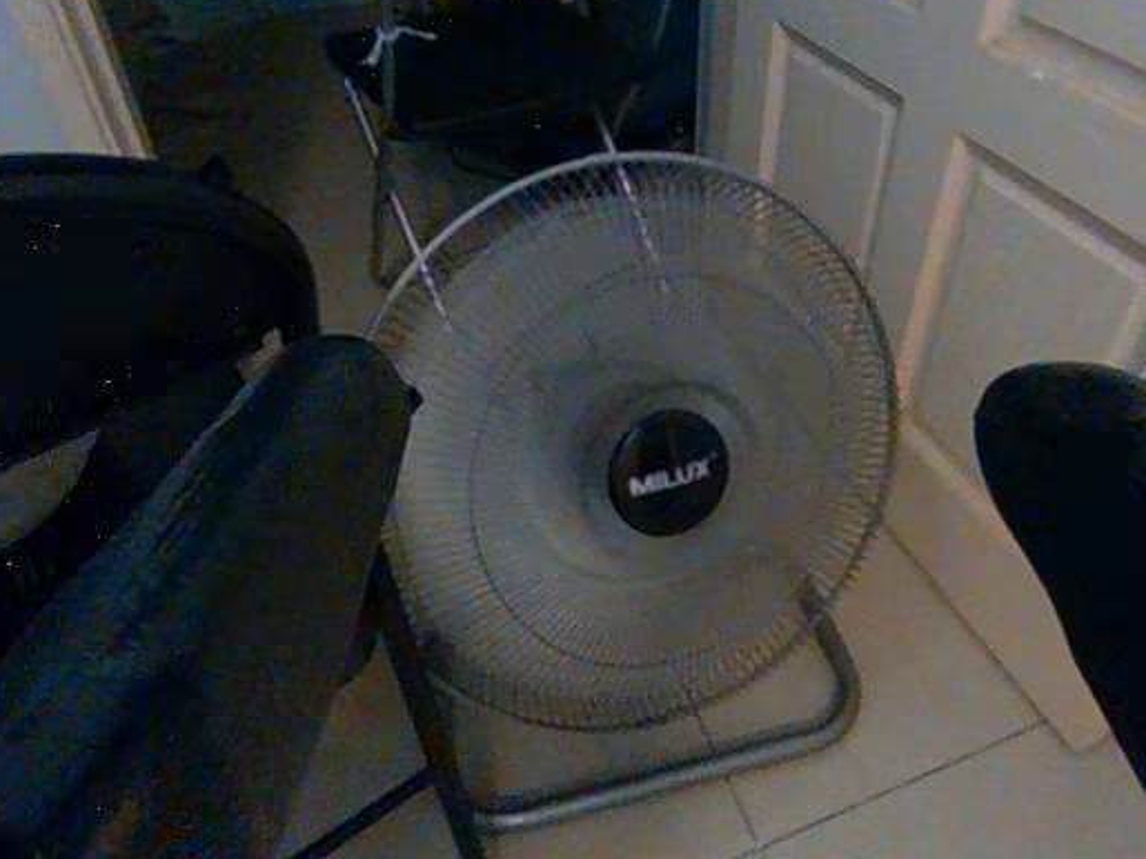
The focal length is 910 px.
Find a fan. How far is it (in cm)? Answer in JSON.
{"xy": [646, 468], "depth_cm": 61.5}
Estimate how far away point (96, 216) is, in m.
0.309
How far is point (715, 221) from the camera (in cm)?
64.9
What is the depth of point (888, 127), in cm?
81.5
